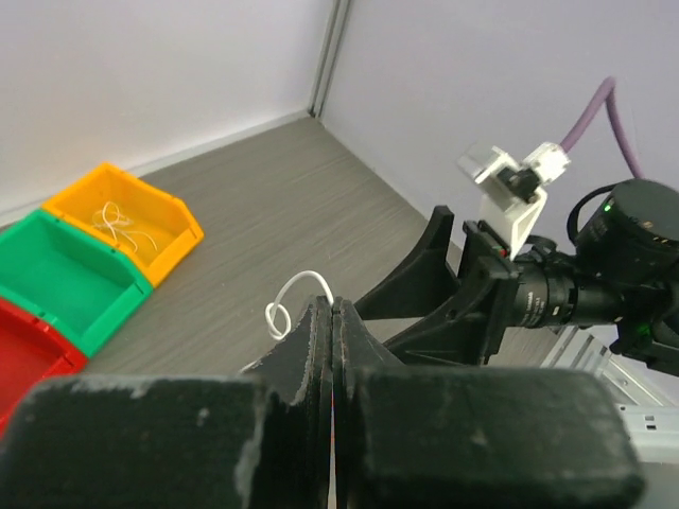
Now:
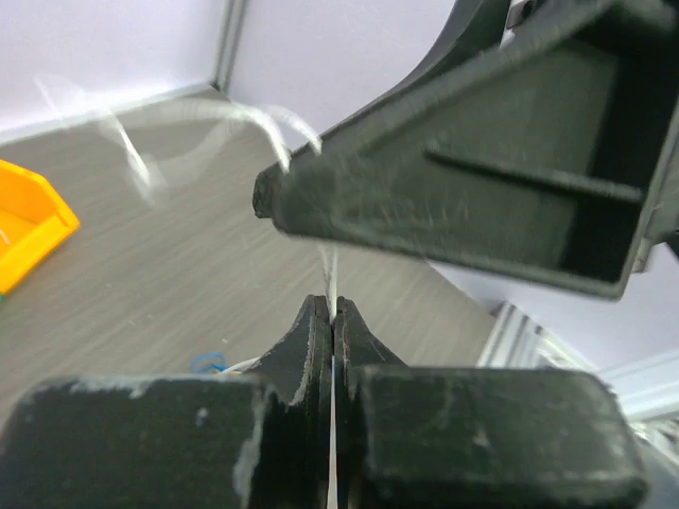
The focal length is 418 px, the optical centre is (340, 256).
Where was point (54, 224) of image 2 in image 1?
[187, 236]
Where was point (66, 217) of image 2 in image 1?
[195, 231]
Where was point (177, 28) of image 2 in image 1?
[283, 69]
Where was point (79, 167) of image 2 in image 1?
[204, 188]
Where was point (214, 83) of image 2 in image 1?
[311, 110]
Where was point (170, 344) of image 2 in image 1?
[266, 333]
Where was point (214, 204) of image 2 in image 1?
[306, 219]
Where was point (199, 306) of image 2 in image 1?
[289, 305]
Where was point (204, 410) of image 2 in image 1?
on the gripper
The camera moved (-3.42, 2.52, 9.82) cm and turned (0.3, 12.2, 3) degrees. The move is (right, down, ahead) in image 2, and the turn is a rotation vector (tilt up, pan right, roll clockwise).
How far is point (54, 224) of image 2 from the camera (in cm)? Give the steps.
In image 1: (187, 236)
Lens distortion: small
Corrected for the turn = (187, 236) rotated by (-0.3, -12.2, -3) degrees = (75, 248)
Shift in y = 248 − 224 = 24 px
Pixels from centre = 248 − 256 = -8 px
Depth = (focal length × move down − pixels from centre × move ahead) / shift = (418 × 2.52 − (-8) × 9.82) / 24 = (1053.36 − (-78.56)) / 24 = 1131.92 / 24 = 47.2 cm
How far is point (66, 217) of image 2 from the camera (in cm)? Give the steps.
In image 1: (195, 231)
Lens distortion: small
Corrected for the turn = (195, 231) rotated by (-0.3, -12.2, -3) degrees = (84, 242)
Shift in y = 242 − 217 = 25 px
Pixels from centre = 242 − 256 = -14 px
Depth = (focal length × move down − pixels from centre × move ahead) / shift = (418 × 2.52 − (-14) × 9.82) / 25 = (1053.36 − (-137.48)) / 25 = 1190.84 / 25 = 47.6 cm
